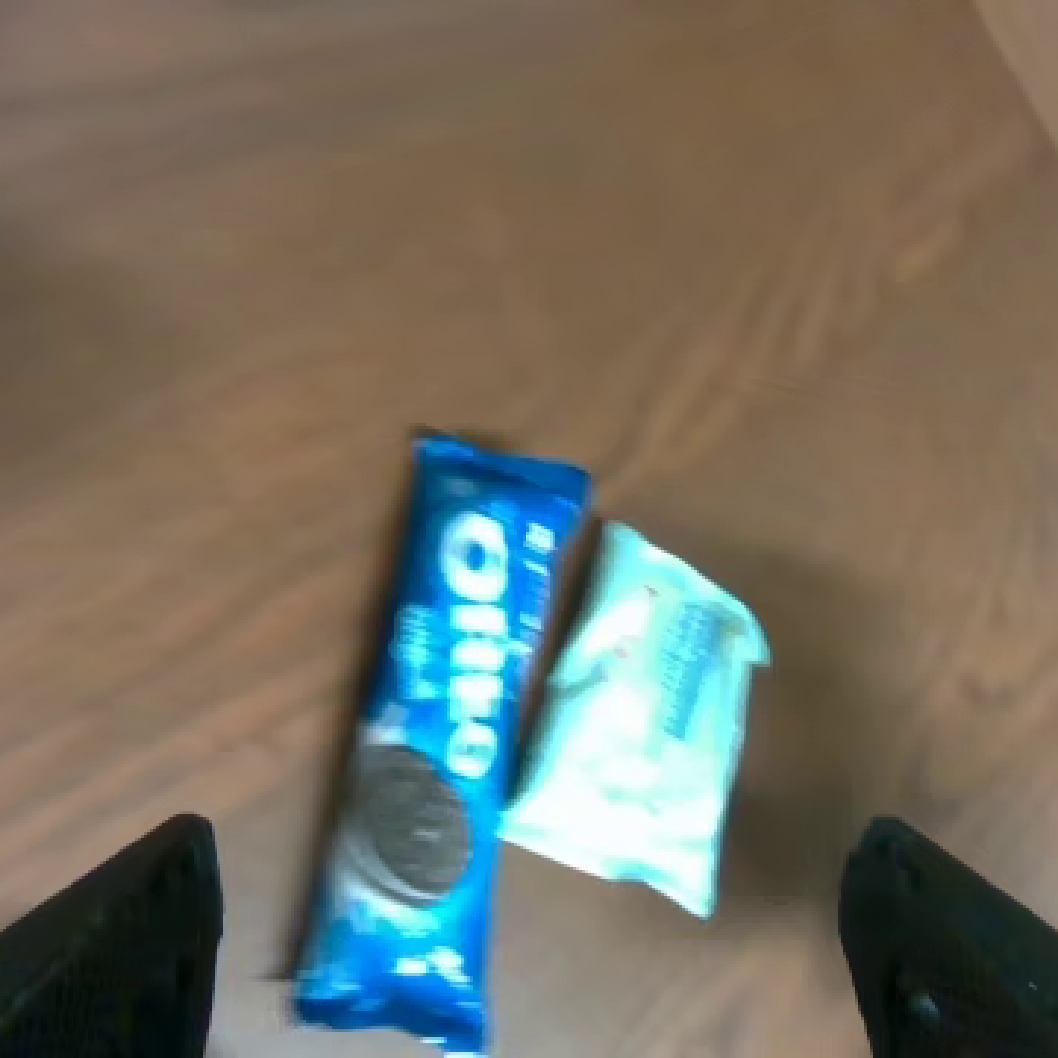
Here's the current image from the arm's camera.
The width of the packet at pixel (621, 803) is 8 centimetres.
The longest measurement of the packet at pixel (621, 803) is around 12 centimetres.
The packet at pixel (621, 803) has a depth from the camera of 33 centimetres.
